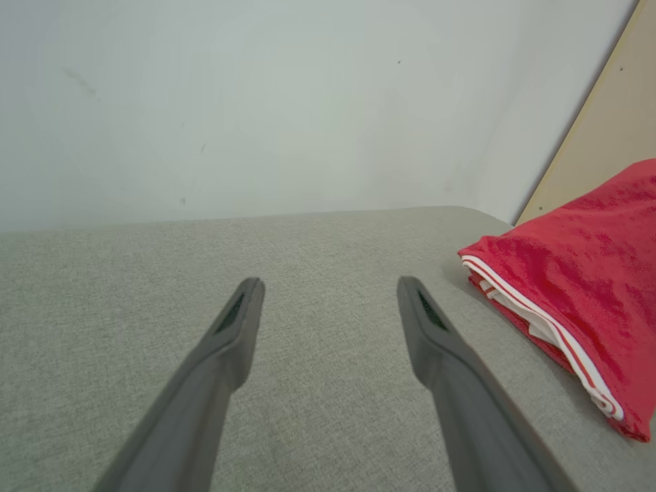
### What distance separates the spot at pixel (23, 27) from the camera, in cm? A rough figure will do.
Depth: 35 cm.

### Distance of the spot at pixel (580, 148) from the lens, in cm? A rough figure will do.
The spot at pixel (580, 148) sits about 101 cm away.

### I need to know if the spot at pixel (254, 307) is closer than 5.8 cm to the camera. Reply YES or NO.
NO.

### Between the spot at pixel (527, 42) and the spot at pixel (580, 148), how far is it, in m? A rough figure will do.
Estimated: 0.38 m.

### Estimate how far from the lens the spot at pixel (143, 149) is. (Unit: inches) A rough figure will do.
Depth: 20 in.

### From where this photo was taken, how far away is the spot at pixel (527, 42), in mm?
It's roughly 858 mm from the lens.

